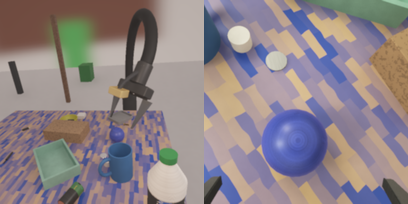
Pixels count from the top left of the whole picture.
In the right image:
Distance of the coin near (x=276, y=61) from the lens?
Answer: 0.195 m.
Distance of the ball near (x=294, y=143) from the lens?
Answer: 0.123 m.
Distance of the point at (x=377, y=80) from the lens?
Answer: 0.209 m.
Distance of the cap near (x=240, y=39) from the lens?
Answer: 0.180 m.
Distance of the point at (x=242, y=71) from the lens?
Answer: 0.189 m.
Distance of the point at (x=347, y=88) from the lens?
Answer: 0.201 m.
